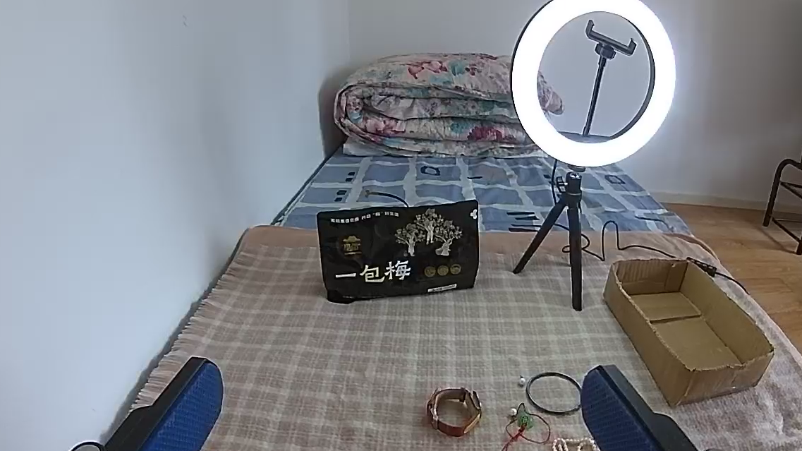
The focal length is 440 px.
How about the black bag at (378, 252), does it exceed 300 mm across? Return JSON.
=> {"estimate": false}
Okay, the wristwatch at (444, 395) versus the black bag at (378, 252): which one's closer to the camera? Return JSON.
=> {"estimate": "wristwatch"}
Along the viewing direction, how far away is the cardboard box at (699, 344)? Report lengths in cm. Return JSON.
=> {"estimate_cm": 50.7}
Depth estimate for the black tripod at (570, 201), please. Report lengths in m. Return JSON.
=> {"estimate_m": 0.627}
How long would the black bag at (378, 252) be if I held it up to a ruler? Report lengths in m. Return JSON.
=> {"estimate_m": 0.236}
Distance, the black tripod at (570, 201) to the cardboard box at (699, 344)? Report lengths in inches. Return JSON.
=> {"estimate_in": 11.8}
